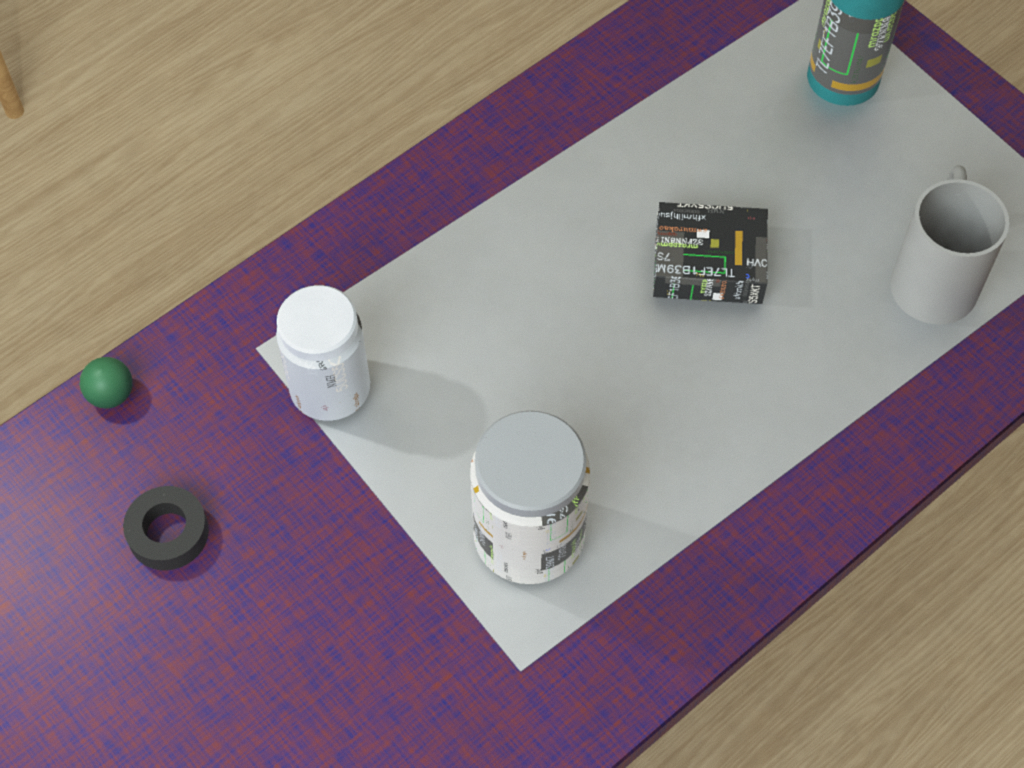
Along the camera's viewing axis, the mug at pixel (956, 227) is 134 centimeters out.
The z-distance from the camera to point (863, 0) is 134 centimeters.
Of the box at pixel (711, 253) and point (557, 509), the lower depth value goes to point (557, 509).
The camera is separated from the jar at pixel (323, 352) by 122 centimeters.
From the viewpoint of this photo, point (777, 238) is 139 centimeters away.
